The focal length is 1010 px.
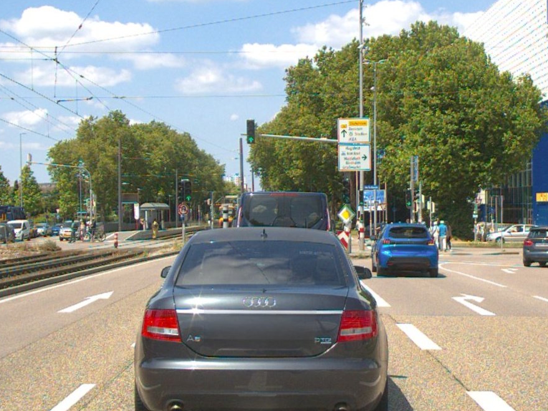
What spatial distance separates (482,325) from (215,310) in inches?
357

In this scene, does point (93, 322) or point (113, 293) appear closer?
point (93, 322)

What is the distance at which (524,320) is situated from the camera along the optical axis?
15629 millimetres

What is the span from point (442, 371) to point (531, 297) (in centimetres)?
1030

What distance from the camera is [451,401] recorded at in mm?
8420

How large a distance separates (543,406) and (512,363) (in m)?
2.48

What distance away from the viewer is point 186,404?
6.51 metres

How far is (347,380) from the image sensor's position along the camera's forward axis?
649cm

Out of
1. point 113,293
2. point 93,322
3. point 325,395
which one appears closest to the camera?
point 325,395

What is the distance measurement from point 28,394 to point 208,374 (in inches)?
114

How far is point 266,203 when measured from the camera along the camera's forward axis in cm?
2071

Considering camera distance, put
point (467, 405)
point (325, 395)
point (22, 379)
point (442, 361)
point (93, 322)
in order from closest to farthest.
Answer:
point (325, 395), point (467, 405), point (22, 379), point (442, 361), point (93, 322)

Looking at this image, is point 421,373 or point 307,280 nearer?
point 307,280

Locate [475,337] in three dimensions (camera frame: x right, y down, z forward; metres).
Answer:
(2.66, 1.66, 13.17)

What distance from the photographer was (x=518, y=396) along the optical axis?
28.7ft

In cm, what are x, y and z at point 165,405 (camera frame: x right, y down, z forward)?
(-72, 126, 668)

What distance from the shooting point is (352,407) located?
6.61 meters

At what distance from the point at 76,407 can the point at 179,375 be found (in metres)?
2.11

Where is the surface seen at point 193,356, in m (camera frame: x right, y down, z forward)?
(-0.52, 0.93, 6.50)

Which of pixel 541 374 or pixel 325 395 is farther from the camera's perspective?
pixel 541 374

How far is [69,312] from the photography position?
1696cm

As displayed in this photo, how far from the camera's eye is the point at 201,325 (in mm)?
6487

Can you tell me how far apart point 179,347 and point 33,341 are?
6699mm
